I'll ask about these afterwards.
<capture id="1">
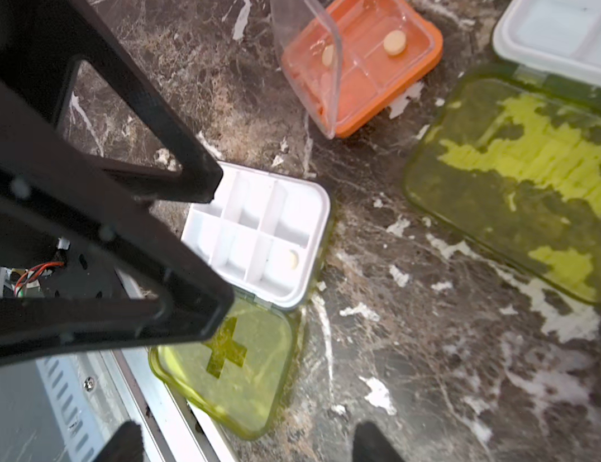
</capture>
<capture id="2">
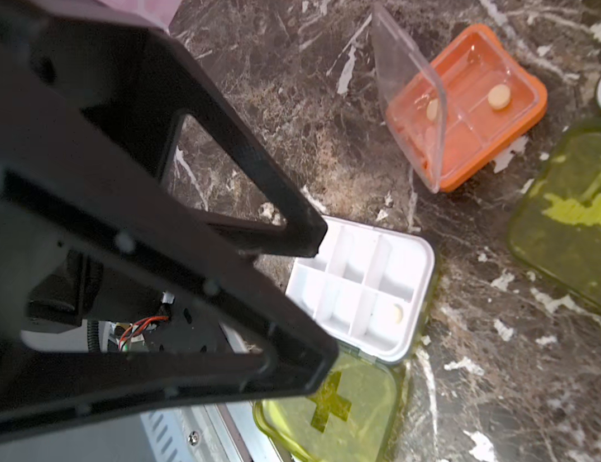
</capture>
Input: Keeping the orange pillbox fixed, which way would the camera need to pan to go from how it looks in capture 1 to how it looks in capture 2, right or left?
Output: left
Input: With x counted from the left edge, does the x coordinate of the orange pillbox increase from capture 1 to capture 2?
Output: yes
